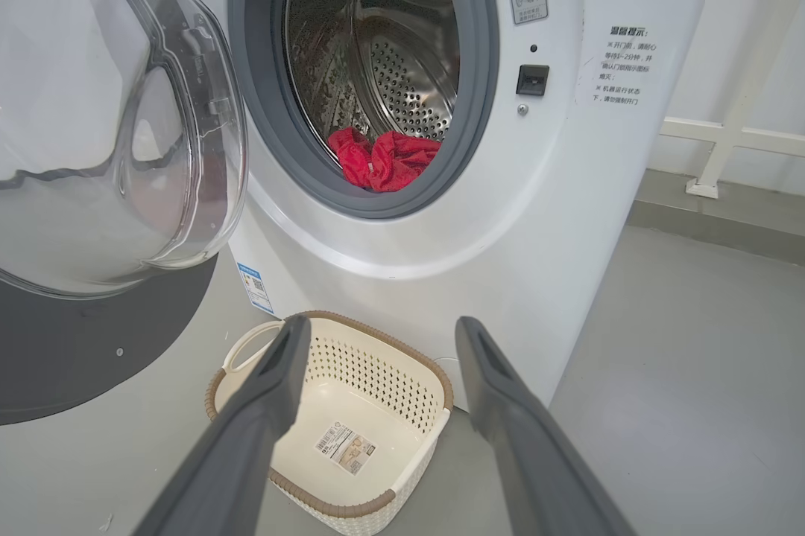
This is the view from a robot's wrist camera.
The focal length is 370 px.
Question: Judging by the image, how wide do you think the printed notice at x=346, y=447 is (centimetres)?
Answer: That'd be about 5.3 cm.

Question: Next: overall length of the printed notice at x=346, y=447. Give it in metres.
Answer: It's about 0.081 m long.

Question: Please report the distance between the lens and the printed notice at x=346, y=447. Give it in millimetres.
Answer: Depth: 564 mm.

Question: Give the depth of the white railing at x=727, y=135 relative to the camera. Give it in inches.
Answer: 35.2 in from the camera.

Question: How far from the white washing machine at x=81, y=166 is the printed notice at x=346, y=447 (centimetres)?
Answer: 48.2 cm or so.

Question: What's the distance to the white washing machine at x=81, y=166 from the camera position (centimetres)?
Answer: It's roughly 23.7 cm from the lens.

